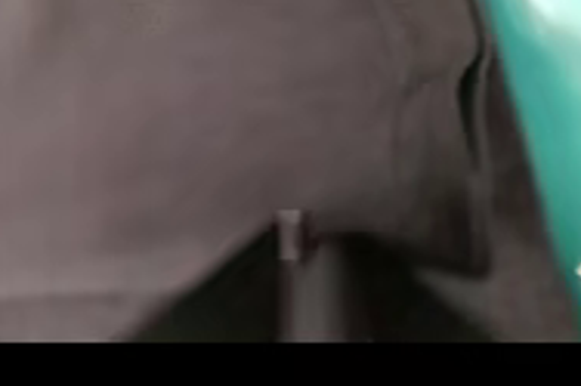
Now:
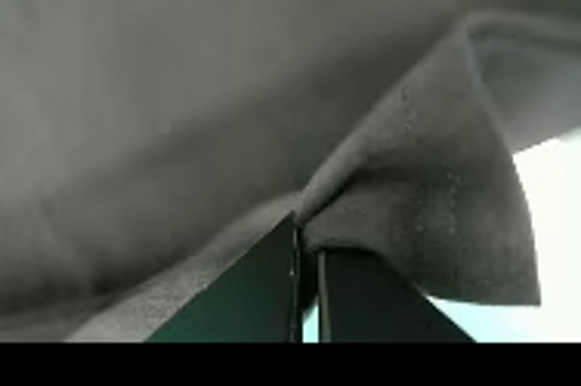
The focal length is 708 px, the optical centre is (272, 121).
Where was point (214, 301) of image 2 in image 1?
on the gripper
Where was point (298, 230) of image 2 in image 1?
on the gripper
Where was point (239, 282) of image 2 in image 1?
on the gripper
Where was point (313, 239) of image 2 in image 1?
on the gripper
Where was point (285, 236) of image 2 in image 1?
on the gripper
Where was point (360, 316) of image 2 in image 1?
on the gripper
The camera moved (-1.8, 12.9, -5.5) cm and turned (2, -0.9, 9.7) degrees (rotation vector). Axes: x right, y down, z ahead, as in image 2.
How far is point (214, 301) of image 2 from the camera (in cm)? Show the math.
Same point in image 1: it moves with the camera, so can't triangulate
Estimated depth ≈ 11.8 cm
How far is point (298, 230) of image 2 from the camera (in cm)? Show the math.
Same point in image 1: it moves with the camera, so can't triangulate
Estimated depth ≈ 15.3 cm
